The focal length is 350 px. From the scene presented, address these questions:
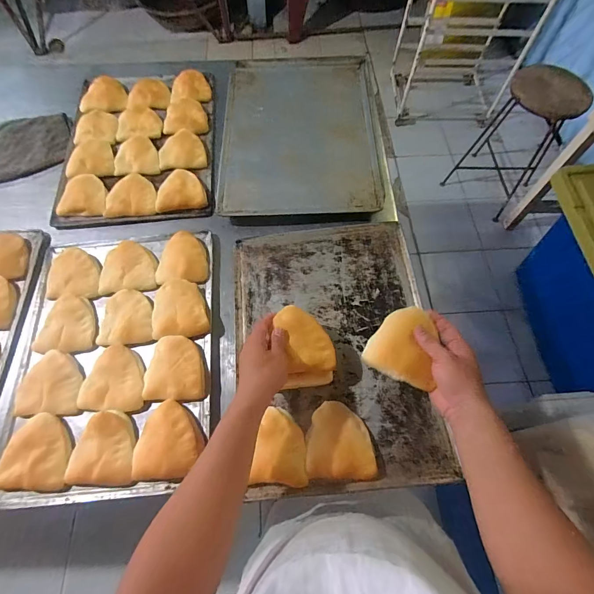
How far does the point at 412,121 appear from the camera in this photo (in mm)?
1882

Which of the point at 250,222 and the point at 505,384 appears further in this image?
the point at 505,384

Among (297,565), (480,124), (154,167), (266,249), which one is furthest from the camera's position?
(480,124)

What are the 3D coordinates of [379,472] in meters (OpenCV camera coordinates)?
(0.117, 0.250, 0.495)

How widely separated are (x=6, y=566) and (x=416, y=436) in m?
1.395

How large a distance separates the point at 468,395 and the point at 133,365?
0.503 m

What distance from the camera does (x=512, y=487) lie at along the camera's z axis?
0.371 metres

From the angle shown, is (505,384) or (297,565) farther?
(505,384)

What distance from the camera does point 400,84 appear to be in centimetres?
200.6

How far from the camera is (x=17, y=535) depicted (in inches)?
44.47

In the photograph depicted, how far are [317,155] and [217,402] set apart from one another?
529 mm

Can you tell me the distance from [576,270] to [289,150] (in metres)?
0.967

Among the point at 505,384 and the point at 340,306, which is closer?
the point at 340,306

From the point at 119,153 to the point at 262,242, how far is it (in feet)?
1.288

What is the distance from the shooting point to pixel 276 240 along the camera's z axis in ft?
2.238

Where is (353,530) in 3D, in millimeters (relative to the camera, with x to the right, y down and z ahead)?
(63, 259, 386)

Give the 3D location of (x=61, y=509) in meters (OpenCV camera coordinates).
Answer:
(-0.792, 0.715, 1.171)

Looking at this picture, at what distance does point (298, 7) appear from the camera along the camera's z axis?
2.184 metres

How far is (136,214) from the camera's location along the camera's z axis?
2.331 ft

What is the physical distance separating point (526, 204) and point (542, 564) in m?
1.574

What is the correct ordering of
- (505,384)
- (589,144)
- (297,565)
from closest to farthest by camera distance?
(297,565), (589,144), (505,384)

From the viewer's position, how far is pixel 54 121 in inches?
32.13

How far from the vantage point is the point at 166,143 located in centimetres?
77.5
